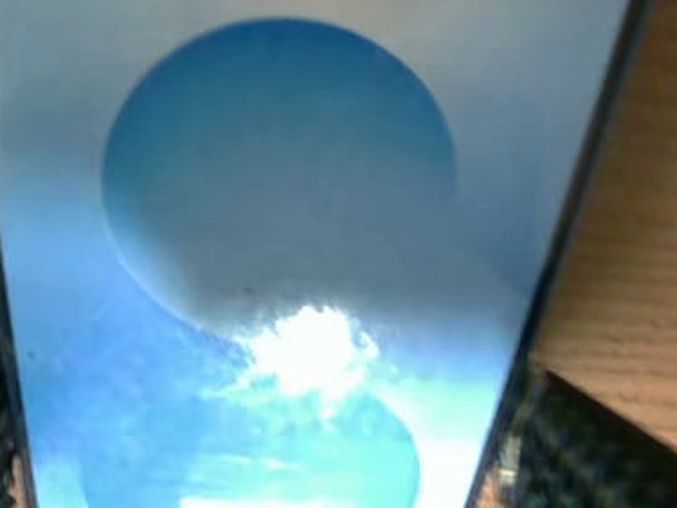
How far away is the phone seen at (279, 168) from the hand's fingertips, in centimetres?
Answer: 4.3 centimetres
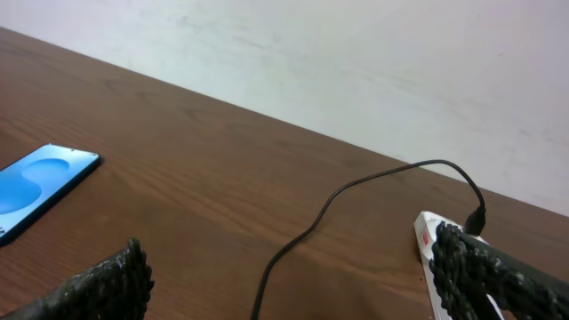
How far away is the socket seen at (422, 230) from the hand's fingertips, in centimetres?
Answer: 32.0 centimetres
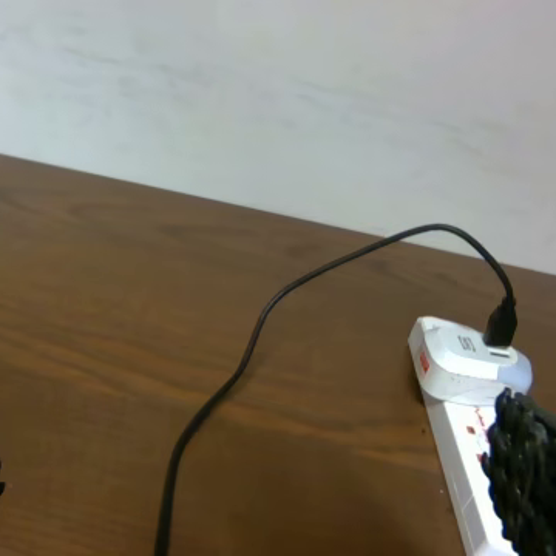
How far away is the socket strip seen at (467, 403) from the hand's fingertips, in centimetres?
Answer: 28.9 centimetres
